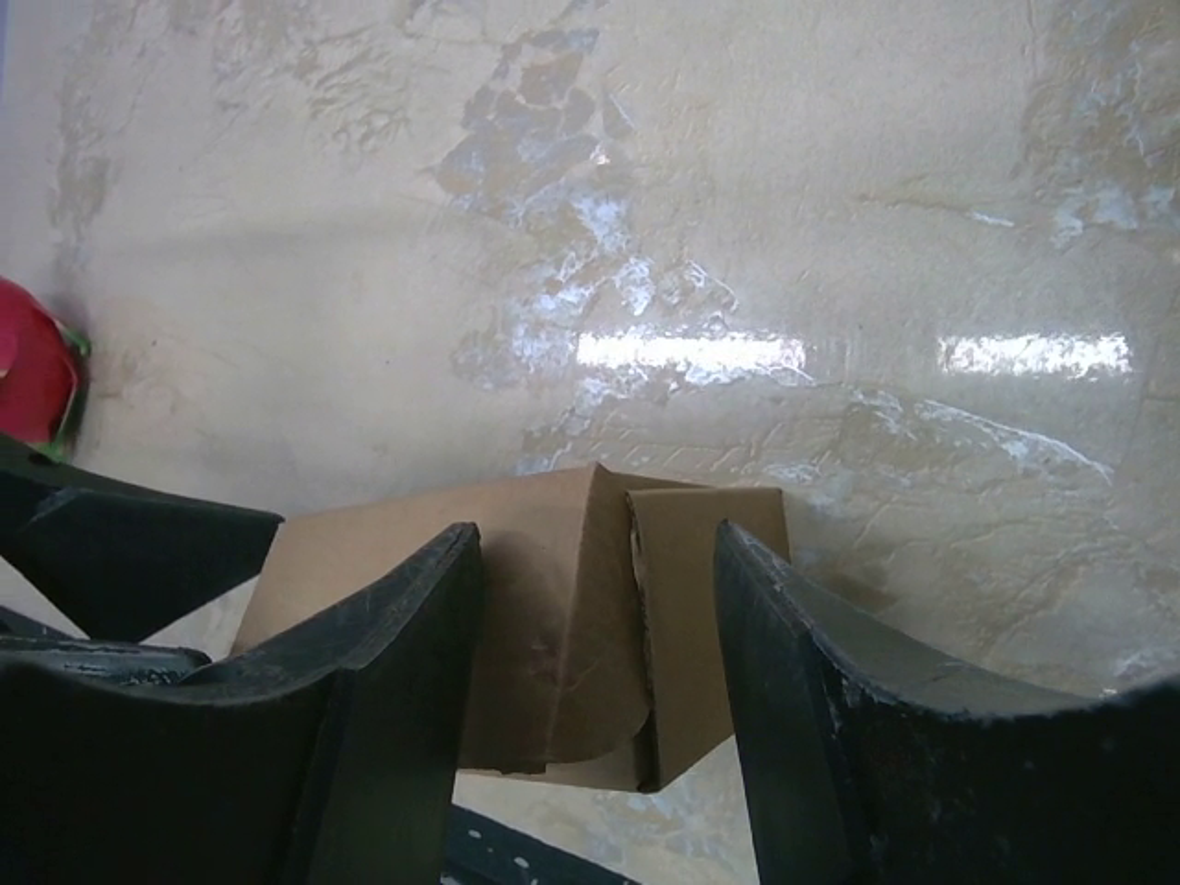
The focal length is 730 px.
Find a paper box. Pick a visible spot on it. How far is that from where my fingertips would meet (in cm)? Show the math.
Where the fingertips would meet: at (597, 541), depth ≈ 14.9 cm
Paper box: at (596, 677), depth ≈ 13.2 cm
Forward = object depth − fingertip depth = 13.2 − 14.9 = -1.7 cm
Right of the fingertips ≈ 0.0 cm
Down from the fingertips ≈ 2.3 cm
Straight-line distance = √(forward² + right² + down²) = √((-1.7)² + 0.0² + 2.3²) = 2.9 cm
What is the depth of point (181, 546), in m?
0.22
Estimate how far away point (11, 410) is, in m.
0.43
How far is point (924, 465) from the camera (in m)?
0.21
